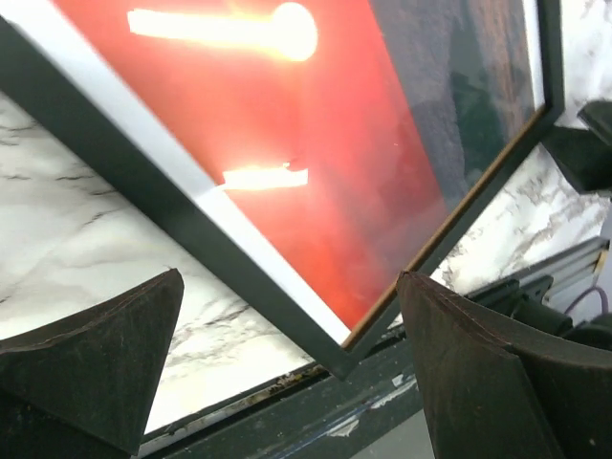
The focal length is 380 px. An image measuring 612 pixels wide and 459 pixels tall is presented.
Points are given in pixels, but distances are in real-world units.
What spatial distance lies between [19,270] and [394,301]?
0.820 ft

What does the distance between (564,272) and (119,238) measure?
64.5 cm

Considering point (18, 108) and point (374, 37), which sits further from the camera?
point (374, 37)

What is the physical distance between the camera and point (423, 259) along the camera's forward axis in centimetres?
31.8

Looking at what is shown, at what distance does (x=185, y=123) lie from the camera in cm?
17.1

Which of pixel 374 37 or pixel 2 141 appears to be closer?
pixel 2 141

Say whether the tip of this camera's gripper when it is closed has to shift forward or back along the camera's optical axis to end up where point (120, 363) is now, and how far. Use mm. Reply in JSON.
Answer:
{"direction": "back", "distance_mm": 52}

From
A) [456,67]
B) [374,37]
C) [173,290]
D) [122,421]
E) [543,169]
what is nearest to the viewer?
[122,421]

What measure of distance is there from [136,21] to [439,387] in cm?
17.2

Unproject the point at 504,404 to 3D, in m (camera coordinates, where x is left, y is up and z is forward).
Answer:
(-0.039, -0.034, 0.074)

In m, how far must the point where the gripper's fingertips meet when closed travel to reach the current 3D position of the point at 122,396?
0.071

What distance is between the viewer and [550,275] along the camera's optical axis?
21.76 inches

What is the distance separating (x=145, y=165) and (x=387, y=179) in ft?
0.524

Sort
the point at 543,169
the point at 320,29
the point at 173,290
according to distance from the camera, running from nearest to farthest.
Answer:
1. the point at 173,290
2. the point at 320,29
3. the point at 543,169

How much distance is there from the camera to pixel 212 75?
6.74 inches

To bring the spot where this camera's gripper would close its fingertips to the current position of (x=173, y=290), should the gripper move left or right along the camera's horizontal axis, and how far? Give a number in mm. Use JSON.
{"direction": "left", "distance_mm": 44}

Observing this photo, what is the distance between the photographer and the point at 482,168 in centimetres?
32.9

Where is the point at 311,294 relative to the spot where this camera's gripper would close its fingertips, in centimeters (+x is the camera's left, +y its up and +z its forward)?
(-0.8, -2.2, 10.8)

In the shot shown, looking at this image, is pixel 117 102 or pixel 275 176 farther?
pixel 275 176

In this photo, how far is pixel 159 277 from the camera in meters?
0.131

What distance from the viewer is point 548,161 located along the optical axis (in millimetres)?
424

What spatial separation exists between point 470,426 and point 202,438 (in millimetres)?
229

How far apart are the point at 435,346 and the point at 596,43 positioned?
1.388ft

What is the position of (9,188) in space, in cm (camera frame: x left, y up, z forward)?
(12.1, 1.8, 14.9)

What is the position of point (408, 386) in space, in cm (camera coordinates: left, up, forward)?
(-10.9, -16.6, 40.6)

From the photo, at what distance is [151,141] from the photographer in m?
0.167

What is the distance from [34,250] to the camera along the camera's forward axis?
0.162 meters
